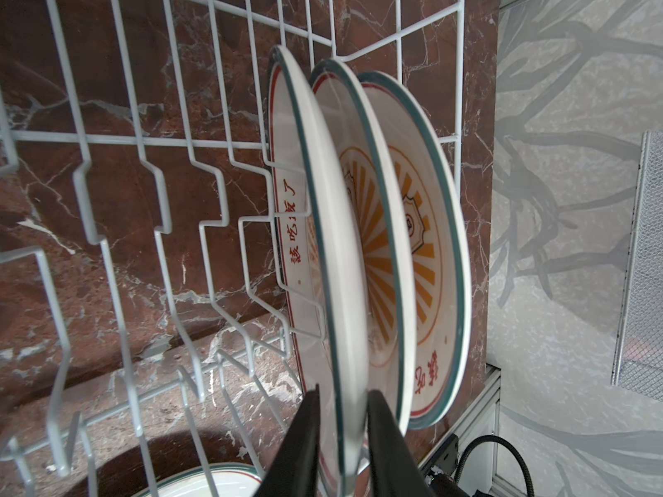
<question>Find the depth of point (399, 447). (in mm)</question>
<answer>67</answer>
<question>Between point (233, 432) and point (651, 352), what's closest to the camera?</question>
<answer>point (233, 432)</answer>
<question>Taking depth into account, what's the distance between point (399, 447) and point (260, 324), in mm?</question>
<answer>202</answer>
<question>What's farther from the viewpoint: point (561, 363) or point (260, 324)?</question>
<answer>point (561, 363)</answer>
